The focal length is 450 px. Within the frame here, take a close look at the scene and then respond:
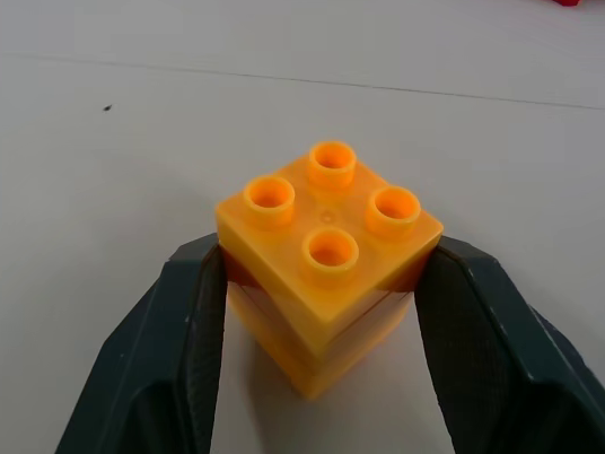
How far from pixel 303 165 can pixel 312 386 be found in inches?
1.80

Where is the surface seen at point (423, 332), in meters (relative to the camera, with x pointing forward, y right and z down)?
(0.094, 0.025, 0.022)

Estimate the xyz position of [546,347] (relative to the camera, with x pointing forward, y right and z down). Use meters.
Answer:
(0.063, 0.034, 0.017)

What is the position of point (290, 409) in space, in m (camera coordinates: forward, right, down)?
(0.093, -0.002, 0.038)

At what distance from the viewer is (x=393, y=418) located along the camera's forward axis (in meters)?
0.088

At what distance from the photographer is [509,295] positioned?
0.071 m

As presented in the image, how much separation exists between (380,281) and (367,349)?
0.026m

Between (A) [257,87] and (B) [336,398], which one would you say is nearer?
(B) [336,398]

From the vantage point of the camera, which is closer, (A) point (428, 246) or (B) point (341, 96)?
(A) point (428, 246)

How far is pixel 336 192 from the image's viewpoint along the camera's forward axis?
0.091 meters

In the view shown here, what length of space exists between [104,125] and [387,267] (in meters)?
0.118

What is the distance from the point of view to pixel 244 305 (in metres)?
0.099

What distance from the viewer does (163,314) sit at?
2.59 inches

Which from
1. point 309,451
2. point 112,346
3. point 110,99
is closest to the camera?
point 112,346

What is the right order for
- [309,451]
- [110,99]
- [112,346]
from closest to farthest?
[112,346], [309,451], [110,99]

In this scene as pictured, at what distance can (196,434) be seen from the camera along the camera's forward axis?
0.219 feet

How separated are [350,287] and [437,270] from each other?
0.070 feet

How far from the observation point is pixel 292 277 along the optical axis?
0.077 meters

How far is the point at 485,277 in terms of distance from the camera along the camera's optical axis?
0.246ft

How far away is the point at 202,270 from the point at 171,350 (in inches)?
0.74

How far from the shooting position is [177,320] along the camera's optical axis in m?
0.065

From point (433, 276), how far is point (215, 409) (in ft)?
0.165

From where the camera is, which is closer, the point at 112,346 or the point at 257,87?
the point at 112,346
